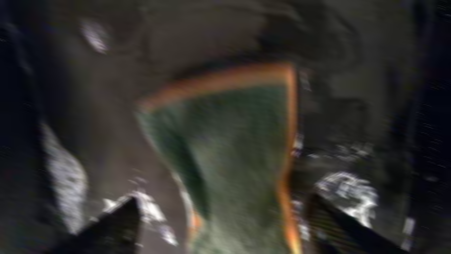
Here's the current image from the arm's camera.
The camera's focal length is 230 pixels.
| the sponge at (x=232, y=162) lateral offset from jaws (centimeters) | 0.4 right |
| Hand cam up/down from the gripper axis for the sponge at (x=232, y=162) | up |
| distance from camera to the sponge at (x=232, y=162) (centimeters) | 8.3 |
